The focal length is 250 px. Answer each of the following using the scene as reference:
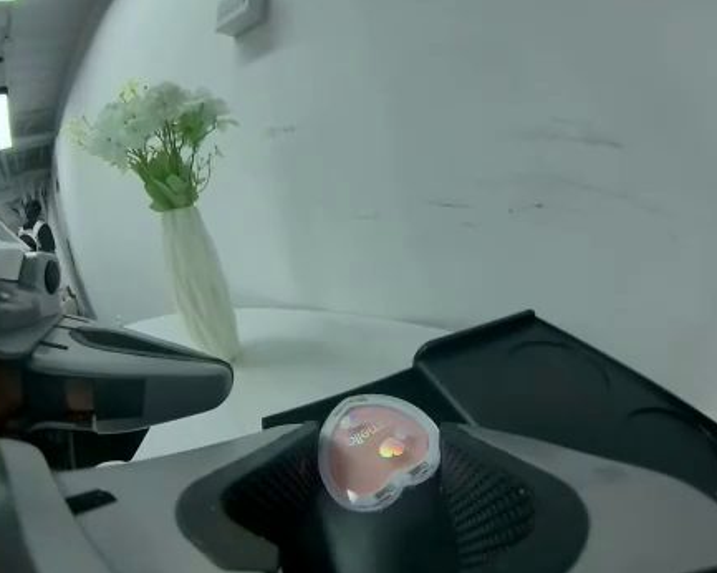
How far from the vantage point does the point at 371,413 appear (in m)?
0.101

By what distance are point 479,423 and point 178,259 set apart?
32.6 centimetres

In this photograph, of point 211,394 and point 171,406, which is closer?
point 171,406

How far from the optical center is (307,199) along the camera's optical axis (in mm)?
382

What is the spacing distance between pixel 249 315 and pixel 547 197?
19.28 inches

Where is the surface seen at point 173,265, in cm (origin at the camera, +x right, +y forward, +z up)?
(-21.3, 25.7, 2.7)

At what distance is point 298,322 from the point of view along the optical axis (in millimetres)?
402

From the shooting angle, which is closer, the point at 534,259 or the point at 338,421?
the point at 338,421

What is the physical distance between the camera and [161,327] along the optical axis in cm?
45.1

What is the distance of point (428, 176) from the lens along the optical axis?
289 mm

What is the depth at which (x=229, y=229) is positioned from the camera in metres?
0.494

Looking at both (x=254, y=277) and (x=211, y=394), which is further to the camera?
(x=254, y=277)

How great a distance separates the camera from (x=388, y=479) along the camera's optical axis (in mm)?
80

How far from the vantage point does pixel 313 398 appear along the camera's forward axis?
9.45 inches

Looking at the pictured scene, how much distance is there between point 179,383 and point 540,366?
23.2cm

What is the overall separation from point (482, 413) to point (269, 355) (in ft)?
0.898

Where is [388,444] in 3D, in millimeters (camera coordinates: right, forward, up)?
(11, 89, -64)

